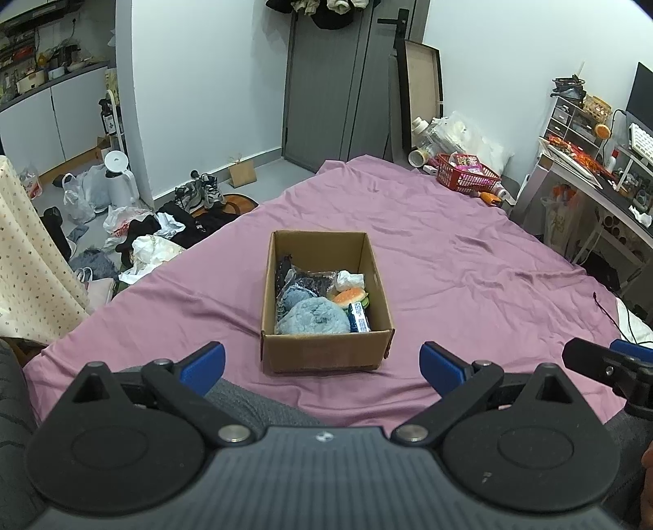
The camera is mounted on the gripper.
The small blue-and-white packet at pixel column 359, row 319 sits 401 millimetres from the camera.
The spot at column 567, row 291 has a depth from the camera of 557 millimetres.
The distance of the spot at column 549, row 425 from the cardboard box at pixel column 327, row 310 is about 348 millimetres.
Between the purple bedsheet at pixel column 469, row 277 and the red basket at pixel column 467, row 177, the lens is nearest to the purple bedsheet.
Measured in 3D, the distance from the red basket at pixel column 467, row 177 to the purple bedsheet at pixel column 469, row 277 is 418 millimetres.
The direct distance between the spot at column 215, row 164 and the spot at column 567, row 291 works out to 1639 millimetres.
A straight line from the spot at column 503, row 138 to the small blue-and-white packet at pixel column 359, row 319 would be 1108 millimetres long.
Between the spot at column 215, row 164 and the white wad at pixel column 350, row 278, the one closer to the camera is the white wad at pixel column 350, row 278.
